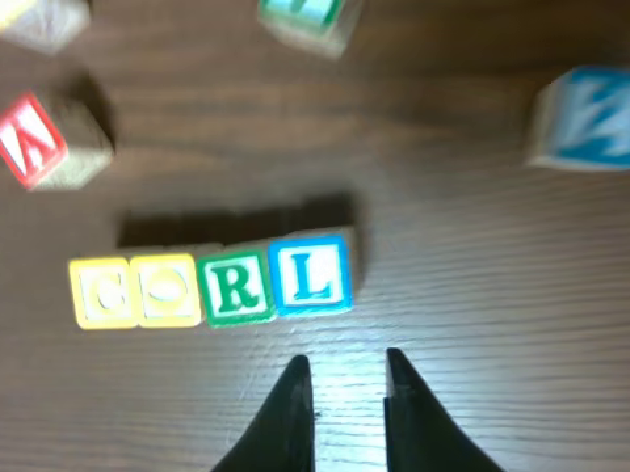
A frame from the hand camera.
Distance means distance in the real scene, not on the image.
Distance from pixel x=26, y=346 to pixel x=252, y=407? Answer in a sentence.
The distance of pixel x=252, y=407 from pixel x=26, y=346 is about 0.131 m.

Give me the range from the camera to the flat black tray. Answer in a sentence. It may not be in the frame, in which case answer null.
null

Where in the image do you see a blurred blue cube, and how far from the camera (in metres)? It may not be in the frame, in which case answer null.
x=601, y=117, 0.134 m

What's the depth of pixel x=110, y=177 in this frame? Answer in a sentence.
From the look of it, pixel x=110, y=177 is 0.213 m from the camera.

